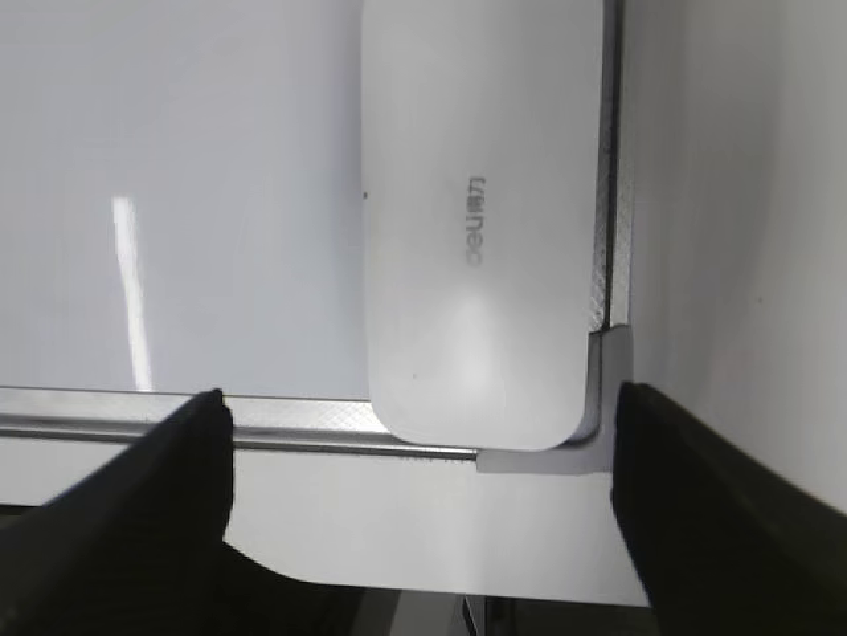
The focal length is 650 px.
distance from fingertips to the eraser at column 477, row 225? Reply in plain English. Measured at the fingertips, my distance to the eraser at column 477, row 225 is 7.3 centimeters.
